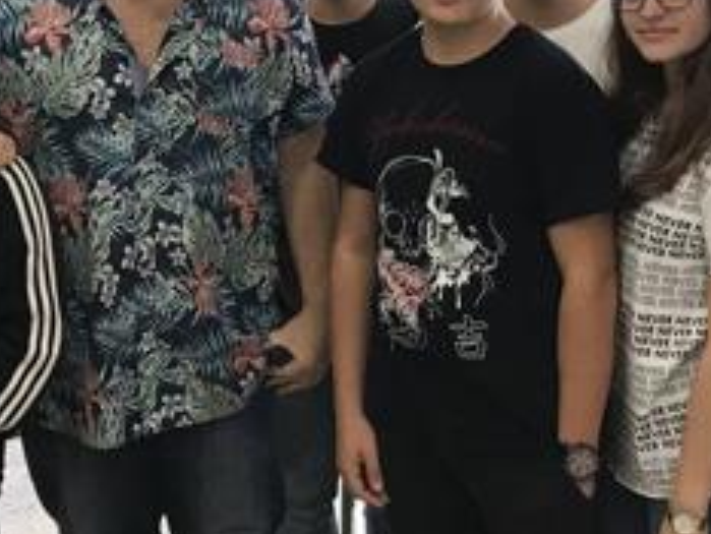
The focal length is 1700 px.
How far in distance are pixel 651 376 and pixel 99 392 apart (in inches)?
32.0

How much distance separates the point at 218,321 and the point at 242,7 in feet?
1.53

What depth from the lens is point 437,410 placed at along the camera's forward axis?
2.31 meters

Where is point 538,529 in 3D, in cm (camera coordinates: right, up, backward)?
(24, -35, -227)

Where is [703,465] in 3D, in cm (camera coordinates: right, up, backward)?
(44, -25, -215)

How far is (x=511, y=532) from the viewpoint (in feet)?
7.50

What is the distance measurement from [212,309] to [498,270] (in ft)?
1.64

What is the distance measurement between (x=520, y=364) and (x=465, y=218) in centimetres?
21

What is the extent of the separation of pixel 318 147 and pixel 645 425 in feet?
2.26

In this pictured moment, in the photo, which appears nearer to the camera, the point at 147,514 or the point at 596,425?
the point at 596,425

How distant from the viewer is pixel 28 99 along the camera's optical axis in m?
2.47

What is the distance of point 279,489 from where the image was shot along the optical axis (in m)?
2.70

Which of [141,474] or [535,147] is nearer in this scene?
[535,147]

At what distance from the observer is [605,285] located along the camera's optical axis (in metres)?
2.21

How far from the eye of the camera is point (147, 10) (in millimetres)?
2511

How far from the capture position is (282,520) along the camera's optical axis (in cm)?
288

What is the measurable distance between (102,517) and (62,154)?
56 cm

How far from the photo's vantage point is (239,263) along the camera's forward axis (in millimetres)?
2555

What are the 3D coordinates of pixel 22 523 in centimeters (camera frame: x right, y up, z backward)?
(-83, -64, -423)

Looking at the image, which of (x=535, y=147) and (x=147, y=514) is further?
(x=147, y=514)

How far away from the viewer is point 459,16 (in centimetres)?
225
